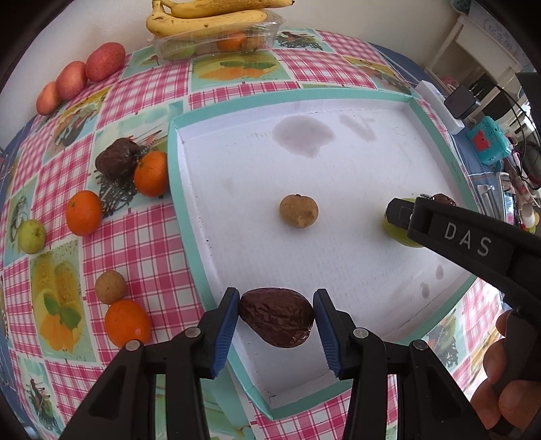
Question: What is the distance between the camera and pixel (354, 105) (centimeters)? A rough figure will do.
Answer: 18

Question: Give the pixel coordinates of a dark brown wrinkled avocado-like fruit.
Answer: (276, 322)

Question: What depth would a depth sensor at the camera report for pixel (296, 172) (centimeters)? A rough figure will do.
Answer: 16

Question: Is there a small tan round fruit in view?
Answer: yes

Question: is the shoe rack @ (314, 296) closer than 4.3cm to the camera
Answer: not found

